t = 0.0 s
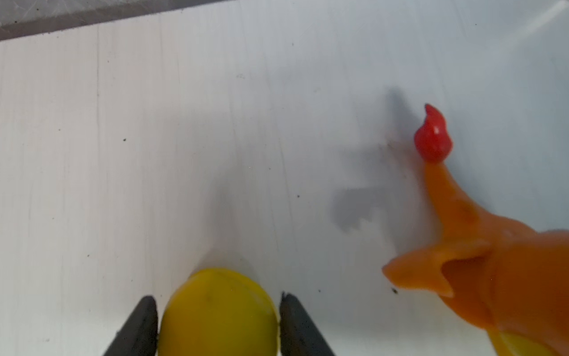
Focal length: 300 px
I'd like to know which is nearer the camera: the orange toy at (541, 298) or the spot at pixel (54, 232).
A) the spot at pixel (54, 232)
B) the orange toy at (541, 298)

B) the orange toy at (541, 298)

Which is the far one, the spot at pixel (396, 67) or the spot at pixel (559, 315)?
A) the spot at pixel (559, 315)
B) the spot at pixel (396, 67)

B) the spot at pixel (396, 67)

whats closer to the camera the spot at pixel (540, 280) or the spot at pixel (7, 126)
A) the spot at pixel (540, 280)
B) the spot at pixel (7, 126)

A) the spot at pixel (540, 280)

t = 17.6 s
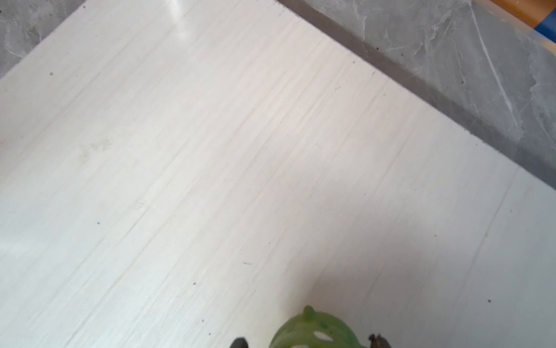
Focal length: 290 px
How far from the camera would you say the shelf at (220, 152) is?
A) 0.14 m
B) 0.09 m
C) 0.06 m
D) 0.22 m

A) 0.14 m

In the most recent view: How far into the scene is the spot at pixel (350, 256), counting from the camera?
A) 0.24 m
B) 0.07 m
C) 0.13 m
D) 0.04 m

C) 0.13 m

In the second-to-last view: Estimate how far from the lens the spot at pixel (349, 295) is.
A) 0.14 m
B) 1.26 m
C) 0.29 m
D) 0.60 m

A) 0.14 m

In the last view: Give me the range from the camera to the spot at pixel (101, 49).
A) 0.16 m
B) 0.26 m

A) 0.16 m

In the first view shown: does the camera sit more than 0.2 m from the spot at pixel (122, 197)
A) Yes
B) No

B) No

